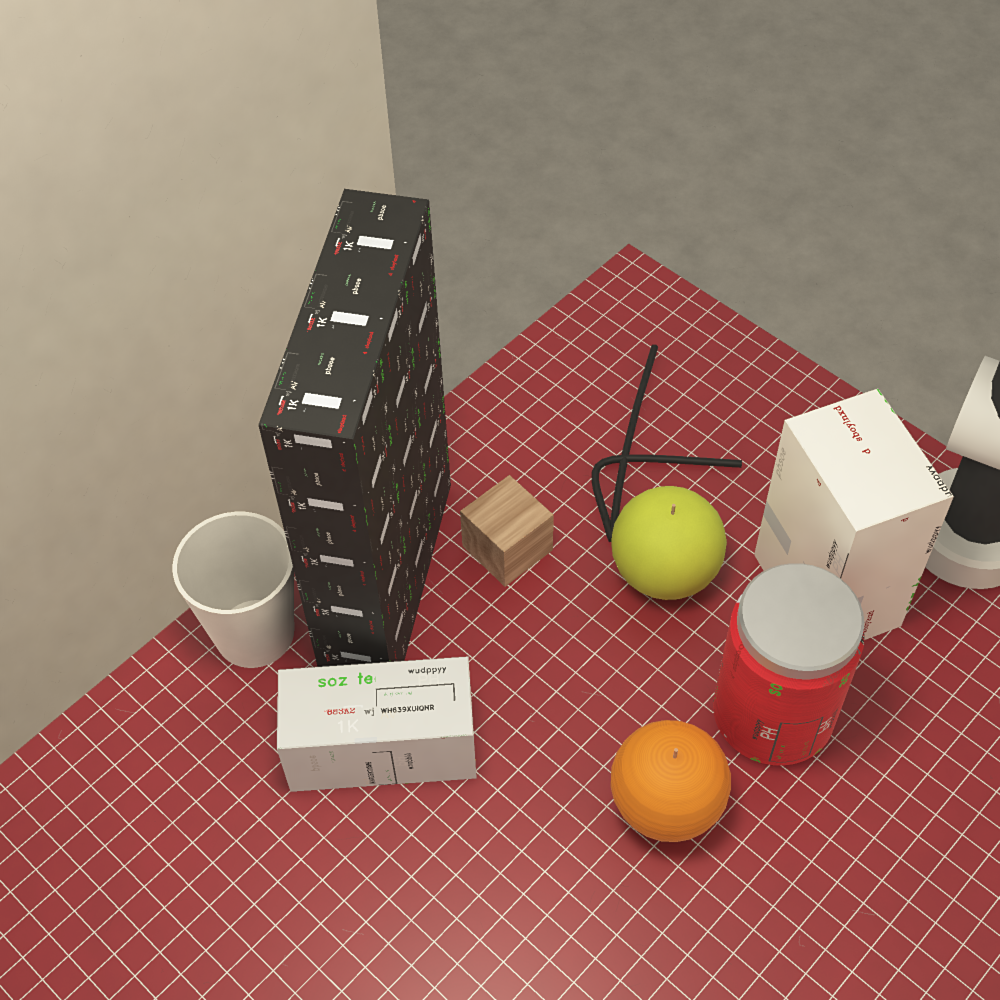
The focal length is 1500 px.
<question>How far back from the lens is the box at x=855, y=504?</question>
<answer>Approximately 95.2 centimeters</answer>
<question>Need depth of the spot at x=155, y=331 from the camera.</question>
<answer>Approximately 140.8 centimeters</answer>
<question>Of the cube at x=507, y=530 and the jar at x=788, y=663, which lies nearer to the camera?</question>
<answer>The jar</answer>
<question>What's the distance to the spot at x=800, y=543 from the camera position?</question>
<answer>Approximately 103.5 centimeters</answer>
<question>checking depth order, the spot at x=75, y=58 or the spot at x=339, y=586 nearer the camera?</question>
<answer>The spot at x=339, y=586</answer>
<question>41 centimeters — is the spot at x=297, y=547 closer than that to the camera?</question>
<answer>No</answer>
